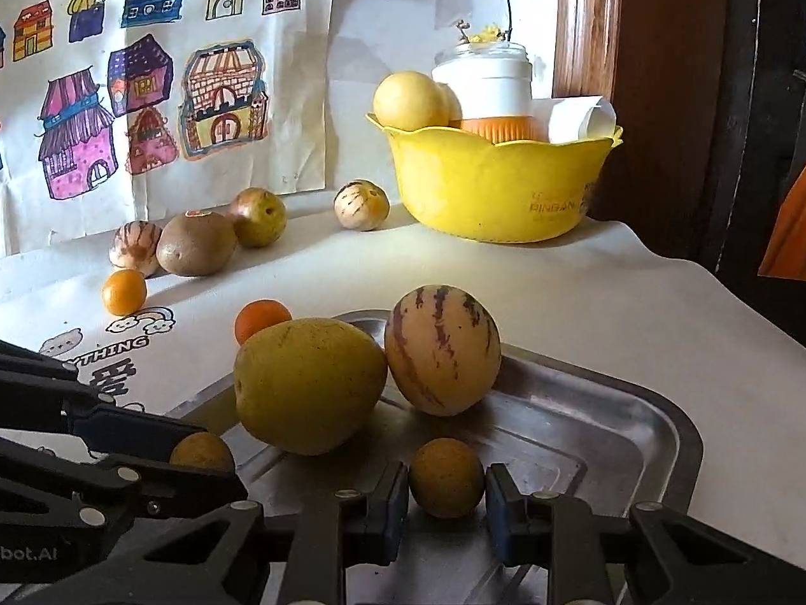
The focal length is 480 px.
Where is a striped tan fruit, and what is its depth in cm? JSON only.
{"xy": [135, 242], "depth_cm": 31.3}
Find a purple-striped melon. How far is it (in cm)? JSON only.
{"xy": [442, 343], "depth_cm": 18.8}
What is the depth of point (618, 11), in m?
0.34
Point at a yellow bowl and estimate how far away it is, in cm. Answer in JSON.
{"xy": [464, 185], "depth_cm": 33.6}
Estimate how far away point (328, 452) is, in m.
0.19
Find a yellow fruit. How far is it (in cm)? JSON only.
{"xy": [308, 377], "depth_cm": 16.9}
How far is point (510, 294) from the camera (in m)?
0.32
